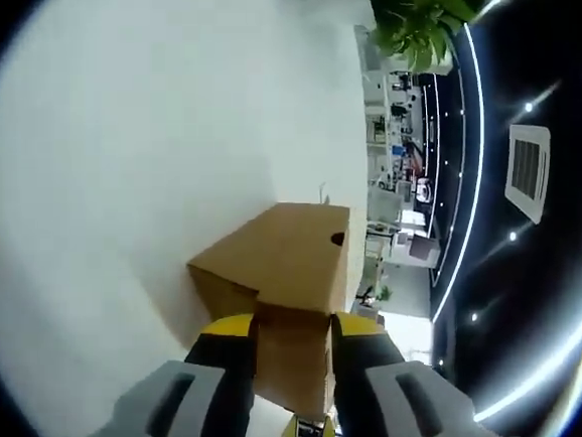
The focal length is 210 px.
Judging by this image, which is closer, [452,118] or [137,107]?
[137,107]

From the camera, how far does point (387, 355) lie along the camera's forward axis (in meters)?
0.066

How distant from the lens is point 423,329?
409.4 centimetres

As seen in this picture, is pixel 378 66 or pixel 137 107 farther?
pixel 378 66

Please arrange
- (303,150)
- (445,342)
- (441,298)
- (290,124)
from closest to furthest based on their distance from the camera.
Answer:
(290,124) < (303,150) < (445,342) < (441,298)

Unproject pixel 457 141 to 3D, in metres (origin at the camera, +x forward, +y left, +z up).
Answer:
(3.820, -4.132, 1.943)

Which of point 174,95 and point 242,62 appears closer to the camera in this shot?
point 174,95

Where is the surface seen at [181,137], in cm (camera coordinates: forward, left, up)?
(13.7, 8.2, 6.2)

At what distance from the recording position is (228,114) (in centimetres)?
17.4

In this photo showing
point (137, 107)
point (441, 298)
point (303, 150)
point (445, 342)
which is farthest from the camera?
point (441, 298)

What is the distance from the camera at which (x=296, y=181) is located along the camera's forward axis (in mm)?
309

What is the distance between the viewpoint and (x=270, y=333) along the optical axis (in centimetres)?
11.4

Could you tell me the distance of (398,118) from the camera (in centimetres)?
456.2

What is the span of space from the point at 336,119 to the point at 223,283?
0.453m

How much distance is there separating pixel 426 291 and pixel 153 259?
263.42 inches

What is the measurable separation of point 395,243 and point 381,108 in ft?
7.445

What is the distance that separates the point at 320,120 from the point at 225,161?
25.9 centimetres

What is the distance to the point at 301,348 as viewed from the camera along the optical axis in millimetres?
110

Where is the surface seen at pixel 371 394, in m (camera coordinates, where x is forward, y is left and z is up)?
(0.046, -0.025, -0.055)

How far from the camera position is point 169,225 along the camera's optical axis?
139 mm

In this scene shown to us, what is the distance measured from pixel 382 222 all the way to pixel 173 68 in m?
2.597

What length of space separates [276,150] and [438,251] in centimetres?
687.2

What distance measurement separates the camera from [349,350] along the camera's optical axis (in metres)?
0.074
